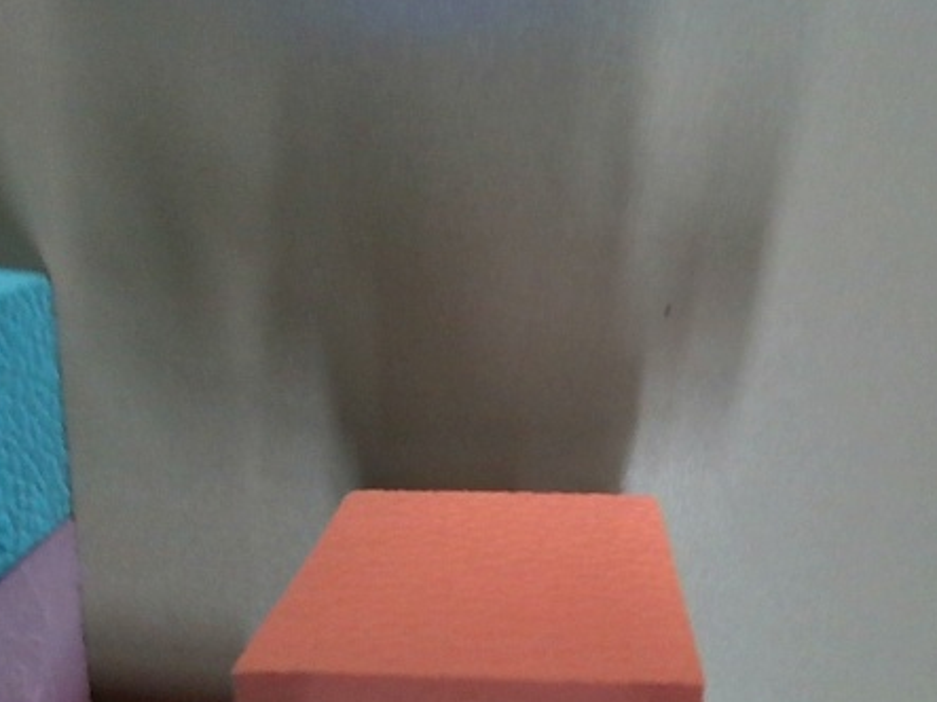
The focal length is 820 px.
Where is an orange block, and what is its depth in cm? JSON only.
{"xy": [468, 688], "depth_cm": 9.9}
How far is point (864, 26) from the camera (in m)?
0.160
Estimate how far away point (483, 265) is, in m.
0.175
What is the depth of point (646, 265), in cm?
17.6
